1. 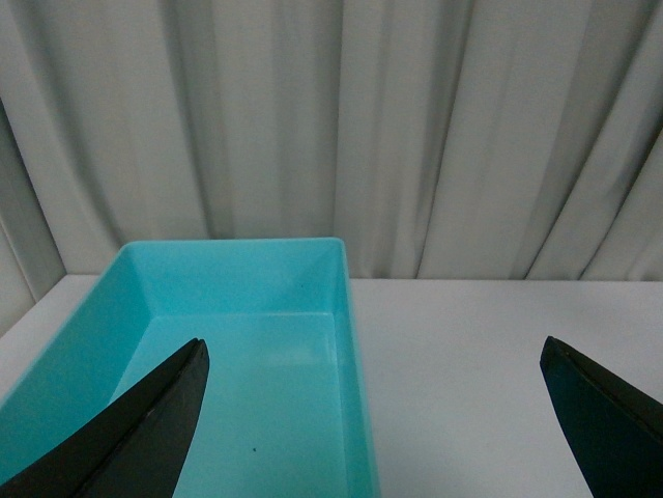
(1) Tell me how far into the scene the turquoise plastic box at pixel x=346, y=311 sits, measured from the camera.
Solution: 37.4 centimeters.
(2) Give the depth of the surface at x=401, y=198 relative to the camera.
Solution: 50.1 centimeters.
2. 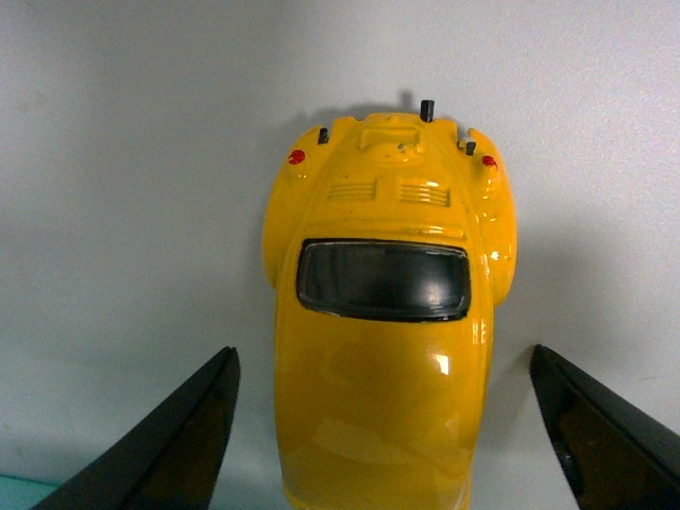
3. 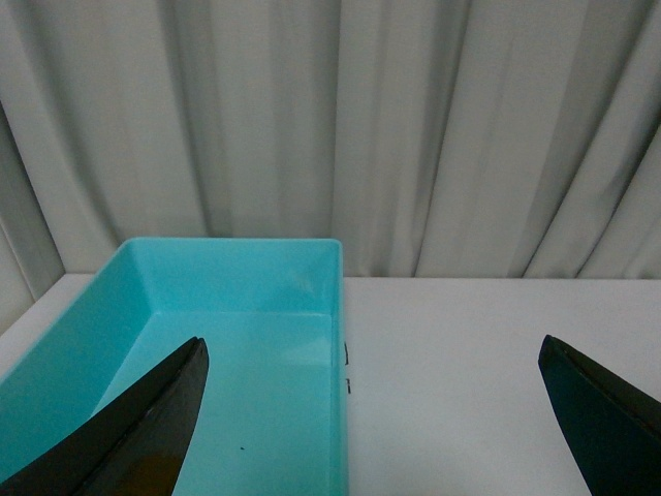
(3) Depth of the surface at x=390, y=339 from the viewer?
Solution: 47.6 centimeters.
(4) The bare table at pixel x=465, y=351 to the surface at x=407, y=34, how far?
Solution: 33.8 centimeters.
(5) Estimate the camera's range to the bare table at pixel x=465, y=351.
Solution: 46.0 centimeters.
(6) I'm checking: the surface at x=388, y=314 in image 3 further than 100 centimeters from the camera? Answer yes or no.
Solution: No.
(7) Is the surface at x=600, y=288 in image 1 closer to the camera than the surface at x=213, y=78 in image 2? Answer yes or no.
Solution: No.
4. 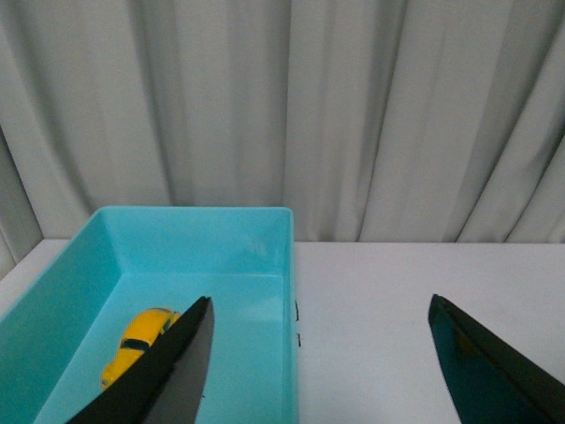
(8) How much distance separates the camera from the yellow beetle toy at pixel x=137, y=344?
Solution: 35.1 centimeters.
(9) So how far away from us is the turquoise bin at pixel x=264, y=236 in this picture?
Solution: 48.0 centimeters.
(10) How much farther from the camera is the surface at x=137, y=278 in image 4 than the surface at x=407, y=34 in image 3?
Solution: 10.0 centimeters.
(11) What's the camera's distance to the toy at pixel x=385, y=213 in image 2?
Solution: 7.0 centimeters.
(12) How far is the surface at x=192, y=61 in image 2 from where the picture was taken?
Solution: 9.0 centimeters.
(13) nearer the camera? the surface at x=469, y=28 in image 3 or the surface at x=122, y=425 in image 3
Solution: The surface at x=122, y=425 in image 3.
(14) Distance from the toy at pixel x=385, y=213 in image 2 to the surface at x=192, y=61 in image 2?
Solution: 5.6 centimeters.
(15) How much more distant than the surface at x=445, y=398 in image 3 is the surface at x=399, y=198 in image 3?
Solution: 9.5 centimeters.
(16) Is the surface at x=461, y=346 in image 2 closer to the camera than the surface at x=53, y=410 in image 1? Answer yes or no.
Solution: Yes.
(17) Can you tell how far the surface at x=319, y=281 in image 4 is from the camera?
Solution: 50.4 centimeters.
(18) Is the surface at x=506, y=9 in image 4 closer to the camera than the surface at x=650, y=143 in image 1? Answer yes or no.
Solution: Yes.
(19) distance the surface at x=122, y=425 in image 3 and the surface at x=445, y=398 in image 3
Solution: 38.6 centimeters.
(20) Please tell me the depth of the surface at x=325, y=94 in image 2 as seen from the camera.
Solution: 8.8 centimeters.
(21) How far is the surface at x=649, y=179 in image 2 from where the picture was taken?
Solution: 8.4 centimeters.
